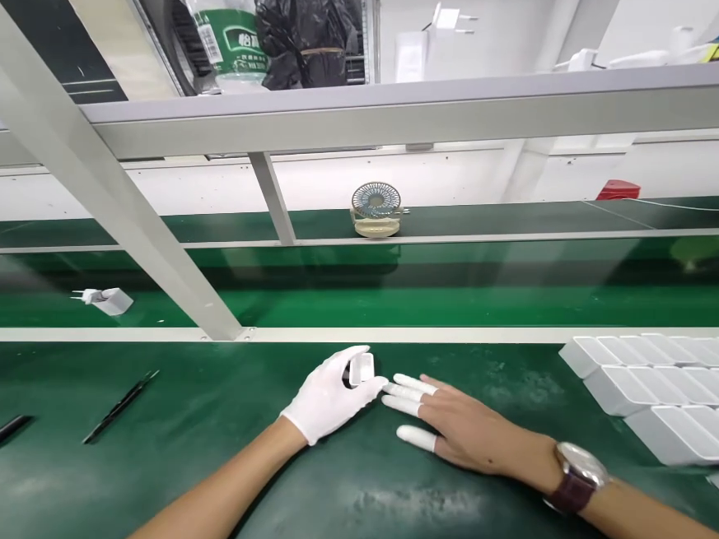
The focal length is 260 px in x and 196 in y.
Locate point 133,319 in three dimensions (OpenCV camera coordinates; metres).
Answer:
(-0.559, 0.162, 0.638)

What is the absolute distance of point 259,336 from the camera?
0.503 m

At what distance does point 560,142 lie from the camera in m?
1.588

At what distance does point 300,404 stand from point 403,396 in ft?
0.456

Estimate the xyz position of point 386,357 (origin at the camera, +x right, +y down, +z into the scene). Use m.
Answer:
(0.045, 0.193, 0.438)

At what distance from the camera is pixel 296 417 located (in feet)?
1.014

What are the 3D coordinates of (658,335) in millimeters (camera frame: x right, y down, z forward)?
(459, 134, 404)

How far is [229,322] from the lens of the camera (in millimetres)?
480

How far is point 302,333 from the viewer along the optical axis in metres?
0.509

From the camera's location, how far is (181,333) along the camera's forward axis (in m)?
0.514

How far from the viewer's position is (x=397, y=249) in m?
0.968

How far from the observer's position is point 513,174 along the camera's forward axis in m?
2.135

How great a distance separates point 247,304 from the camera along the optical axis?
0.551 meters

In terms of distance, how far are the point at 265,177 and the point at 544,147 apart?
6.231ft
